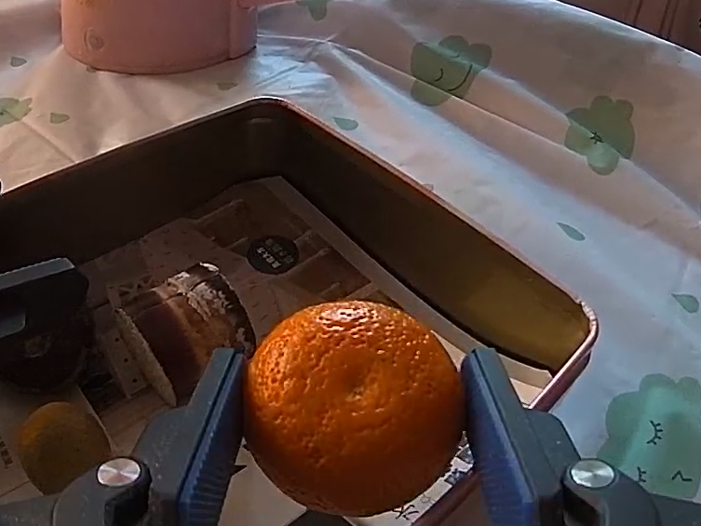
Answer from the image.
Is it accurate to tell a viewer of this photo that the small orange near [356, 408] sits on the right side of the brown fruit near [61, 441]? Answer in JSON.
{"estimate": "yes"}

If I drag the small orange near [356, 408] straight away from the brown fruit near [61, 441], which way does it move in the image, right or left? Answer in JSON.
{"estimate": "right"}

